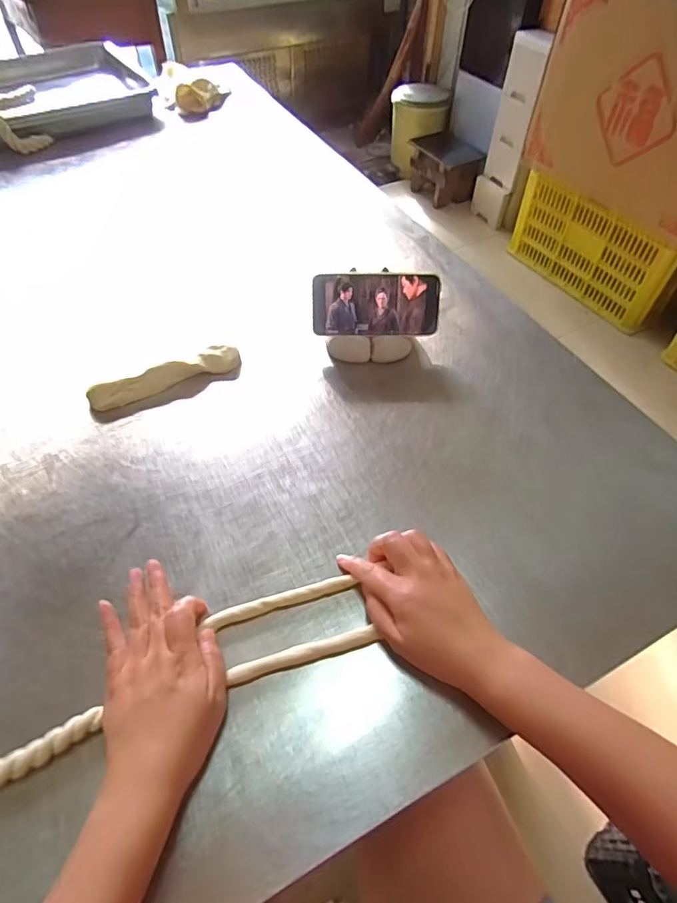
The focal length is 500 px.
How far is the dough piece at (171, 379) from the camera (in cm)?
57.8
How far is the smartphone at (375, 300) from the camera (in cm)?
59.3
